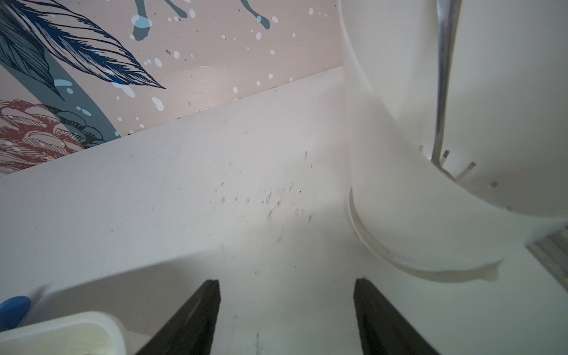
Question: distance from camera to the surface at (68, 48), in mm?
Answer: about 349 millimeters

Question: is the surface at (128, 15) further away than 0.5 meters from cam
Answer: no

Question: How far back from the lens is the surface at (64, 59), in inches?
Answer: about 14.1 inches

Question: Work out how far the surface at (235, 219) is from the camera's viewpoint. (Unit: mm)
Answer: about 227 millimeters

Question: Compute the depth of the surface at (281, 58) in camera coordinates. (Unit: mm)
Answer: about 397 millimeters

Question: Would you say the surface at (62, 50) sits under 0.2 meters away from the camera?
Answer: no

